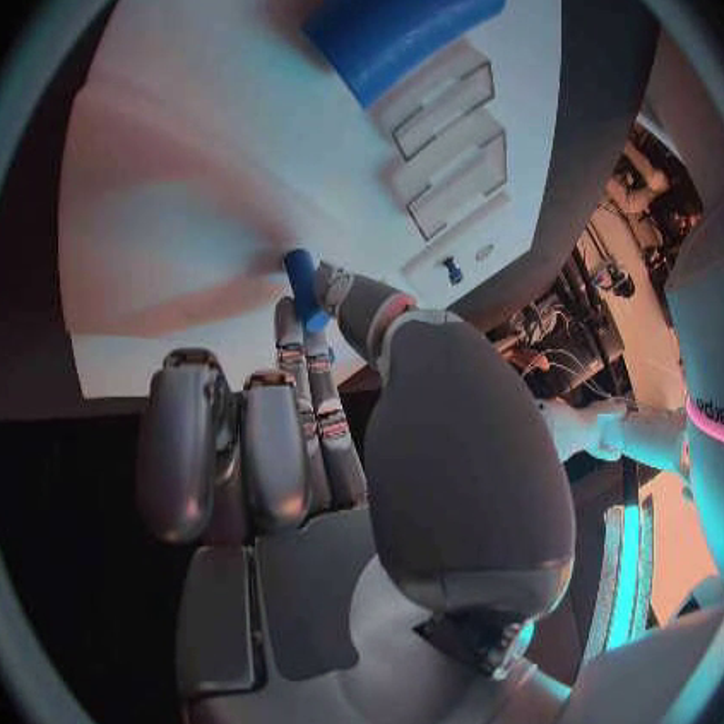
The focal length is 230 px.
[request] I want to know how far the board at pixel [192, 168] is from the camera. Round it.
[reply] 7 centimeters.
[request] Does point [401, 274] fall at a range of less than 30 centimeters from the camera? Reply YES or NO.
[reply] YES.
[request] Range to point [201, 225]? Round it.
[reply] 9 centimeters.
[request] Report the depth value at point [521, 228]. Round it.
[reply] 21 centimeters.
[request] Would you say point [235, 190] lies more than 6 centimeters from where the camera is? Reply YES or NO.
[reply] YES.
